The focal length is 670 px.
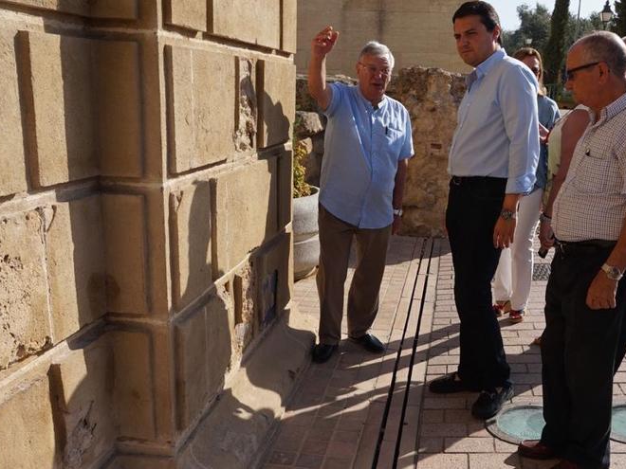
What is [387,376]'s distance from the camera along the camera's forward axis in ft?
13.8

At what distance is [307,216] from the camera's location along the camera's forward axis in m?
5.91

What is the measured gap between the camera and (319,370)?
4.27m

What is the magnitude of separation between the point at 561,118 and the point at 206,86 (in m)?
2.59

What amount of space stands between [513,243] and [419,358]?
1161 mm

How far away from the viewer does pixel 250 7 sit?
10.9 feet

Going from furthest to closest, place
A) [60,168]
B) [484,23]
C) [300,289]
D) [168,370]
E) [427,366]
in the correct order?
[300,289] → [427,366] → [484,23] → [168,370] → [60,168]

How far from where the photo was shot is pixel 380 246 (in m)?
4.43

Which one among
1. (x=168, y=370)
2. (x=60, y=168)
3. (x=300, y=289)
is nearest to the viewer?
(x=60, y=168)

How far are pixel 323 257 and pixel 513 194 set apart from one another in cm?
145

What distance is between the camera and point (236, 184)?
10.8 feet

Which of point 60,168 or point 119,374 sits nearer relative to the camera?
point 60,168

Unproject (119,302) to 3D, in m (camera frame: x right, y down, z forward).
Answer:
(-0.74, 0.26, 2.55)

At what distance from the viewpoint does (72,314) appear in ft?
7.65

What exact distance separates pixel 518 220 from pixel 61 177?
11.8ft

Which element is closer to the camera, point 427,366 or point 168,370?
point 168,370

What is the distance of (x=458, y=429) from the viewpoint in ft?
11.7

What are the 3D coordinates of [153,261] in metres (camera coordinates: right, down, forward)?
(-0.60, 0.10, 2.53)

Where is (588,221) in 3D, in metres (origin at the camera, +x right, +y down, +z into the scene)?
(1.16, -0.06, 2.79)

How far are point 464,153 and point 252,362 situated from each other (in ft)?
5.37

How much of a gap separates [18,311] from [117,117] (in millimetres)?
780

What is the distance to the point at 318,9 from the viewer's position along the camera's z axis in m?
16.0

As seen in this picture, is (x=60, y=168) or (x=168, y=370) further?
(x=168, y=370)
